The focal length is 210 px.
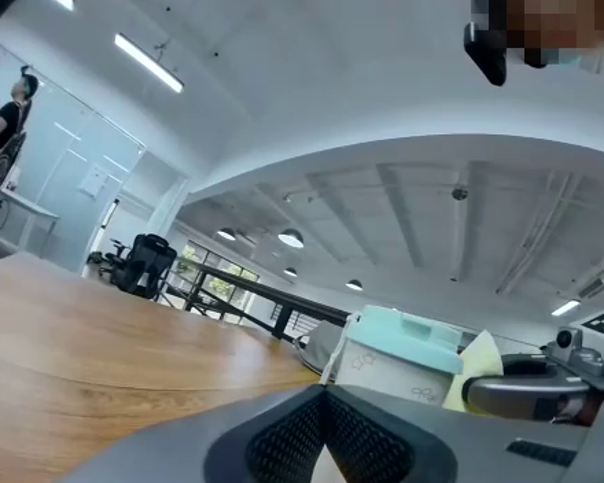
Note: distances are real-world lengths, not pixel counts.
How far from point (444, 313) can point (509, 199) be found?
14.056ft

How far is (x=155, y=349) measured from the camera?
328 mm

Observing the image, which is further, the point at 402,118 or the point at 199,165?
the point at 199,165

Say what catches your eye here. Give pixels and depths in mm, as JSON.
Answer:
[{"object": "cup", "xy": [397, 354], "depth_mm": 94}, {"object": "cloth", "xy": [477, 360], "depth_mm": 117}]

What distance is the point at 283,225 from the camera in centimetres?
710.4

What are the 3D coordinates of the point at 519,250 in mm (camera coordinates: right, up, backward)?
(4376, 46, -2931)

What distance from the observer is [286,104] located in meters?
3.140

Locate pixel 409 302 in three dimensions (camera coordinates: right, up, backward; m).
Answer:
(3.548, -1.941, -6.050)

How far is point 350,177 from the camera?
165.50 inches

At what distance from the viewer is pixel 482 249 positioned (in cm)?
387.0

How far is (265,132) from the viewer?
2992mm

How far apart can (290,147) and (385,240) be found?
4557 mm

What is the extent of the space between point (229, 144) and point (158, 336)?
4.254 m

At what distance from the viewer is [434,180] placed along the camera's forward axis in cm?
323.7

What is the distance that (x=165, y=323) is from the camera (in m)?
0.507

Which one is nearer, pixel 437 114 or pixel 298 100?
pixel 437 114

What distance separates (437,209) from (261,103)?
12.464 feet

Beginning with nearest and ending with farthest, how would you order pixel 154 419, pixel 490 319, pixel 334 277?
pixel 154 419 → pixel 490 319 → pixel 334 277
